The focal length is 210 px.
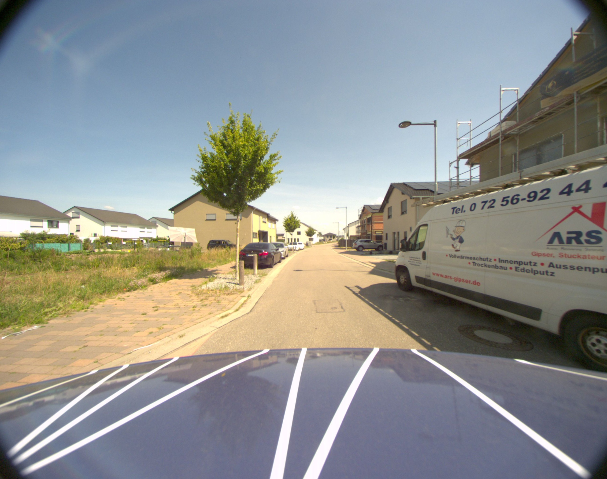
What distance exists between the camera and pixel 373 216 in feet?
111

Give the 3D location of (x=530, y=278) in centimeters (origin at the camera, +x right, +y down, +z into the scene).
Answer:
(314, 51, 297)

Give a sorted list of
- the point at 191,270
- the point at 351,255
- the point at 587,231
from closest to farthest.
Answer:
1. the point at 587,231
2. the point at 191,270
3. the point at 351,255

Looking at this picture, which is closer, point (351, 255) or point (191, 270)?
point (191, 270)

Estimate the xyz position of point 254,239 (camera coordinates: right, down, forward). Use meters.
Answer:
(-7.22, -0.33, 30.94)

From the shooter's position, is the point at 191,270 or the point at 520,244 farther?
the point at 191,270

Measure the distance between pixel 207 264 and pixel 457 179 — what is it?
15.2 meters

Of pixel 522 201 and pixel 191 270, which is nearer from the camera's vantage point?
pixel 522 201

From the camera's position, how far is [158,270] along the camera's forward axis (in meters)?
9.48

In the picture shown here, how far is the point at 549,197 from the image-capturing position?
2.84 meters

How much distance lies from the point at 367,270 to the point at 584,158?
818 cm

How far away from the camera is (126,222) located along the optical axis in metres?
49.6

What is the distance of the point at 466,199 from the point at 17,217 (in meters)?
54.2

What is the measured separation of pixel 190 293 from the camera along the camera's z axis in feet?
21.9

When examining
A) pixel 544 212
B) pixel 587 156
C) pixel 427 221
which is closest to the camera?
pixel 544 212

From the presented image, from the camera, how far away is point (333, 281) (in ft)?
28.4

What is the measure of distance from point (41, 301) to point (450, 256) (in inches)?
343

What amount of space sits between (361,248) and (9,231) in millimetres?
51164

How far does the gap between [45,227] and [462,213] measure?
5578cm

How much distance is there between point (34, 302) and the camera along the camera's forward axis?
4748 mm

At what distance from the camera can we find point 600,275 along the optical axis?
2.31 m

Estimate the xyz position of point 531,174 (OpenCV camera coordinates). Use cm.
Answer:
(851, -253, 800)

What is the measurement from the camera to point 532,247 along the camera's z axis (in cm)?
296
